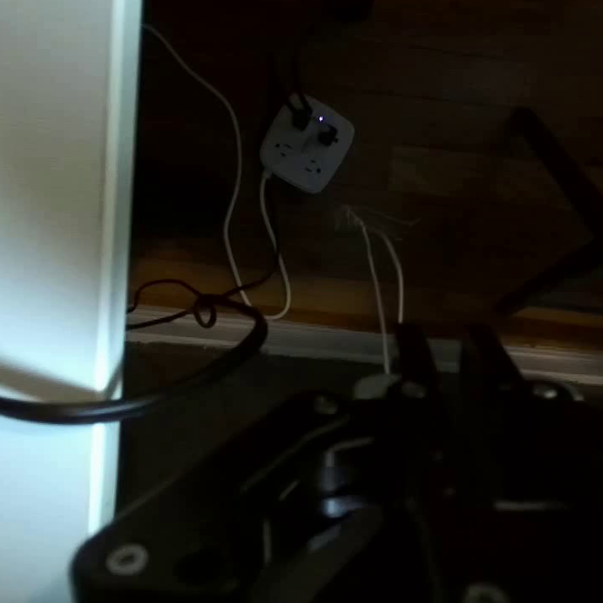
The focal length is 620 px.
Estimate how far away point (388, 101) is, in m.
0.817
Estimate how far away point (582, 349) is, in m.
0.897
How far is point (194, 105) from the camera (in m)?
0.820
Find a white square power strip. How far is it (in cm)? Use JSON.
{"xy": [304, 160], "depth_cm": 81.4}
